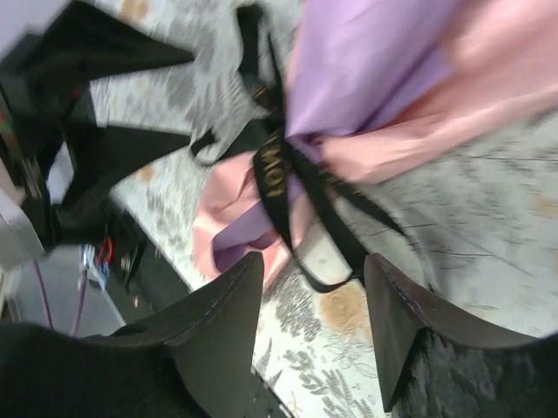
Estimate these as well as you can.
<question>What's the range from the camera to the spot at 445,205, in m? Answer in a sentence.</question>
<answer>The camera is separated from the spot at 445,205 by 0.24 meters.</answer>
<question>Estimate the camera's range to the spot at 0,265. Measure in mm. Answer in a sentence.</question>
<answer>The camera sees the spot at 0,265 at a depth of 220 millimeters.</answer>
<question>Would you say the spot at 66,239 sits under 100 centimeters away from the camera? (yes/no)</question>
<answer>yes</answer>
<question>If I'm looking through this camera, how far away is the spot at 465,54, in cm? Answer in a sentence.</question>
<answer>From the viewpoint of this photo, the spot at 465,54 is 19 centimeters away.</answer>
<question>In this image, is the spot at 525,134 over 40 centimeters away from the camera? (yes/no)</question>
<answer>no</answer>
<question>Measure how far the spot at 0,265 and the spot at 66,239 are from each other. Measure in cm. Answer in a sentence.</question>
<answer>In the real scene, the spot at 0,265 and the spot at 66,239 are separated by 29 centimeters, point to point.</answer>
